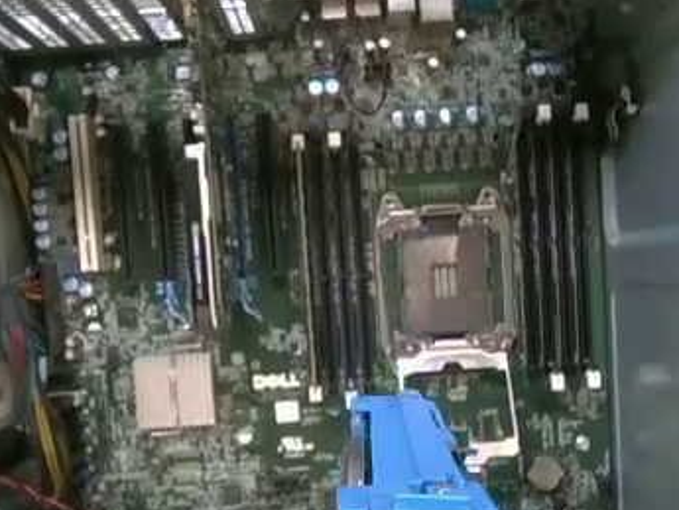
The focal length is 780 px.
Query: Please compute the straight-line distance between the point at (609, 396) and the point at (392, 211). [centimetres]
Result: Approx. 16.6 centimetres
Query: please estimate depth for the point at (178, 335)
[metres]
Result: Approx. 0.452 metres
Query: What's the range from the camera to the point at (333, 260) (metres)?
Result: Approx. 0.452 metres
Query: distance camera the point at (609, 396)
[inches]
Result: Approx. 17.7 inches
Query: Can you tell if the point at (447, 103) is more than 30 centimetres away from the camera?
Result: Yes
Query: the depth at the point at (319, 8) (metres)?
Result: Approx. 0.450 metres
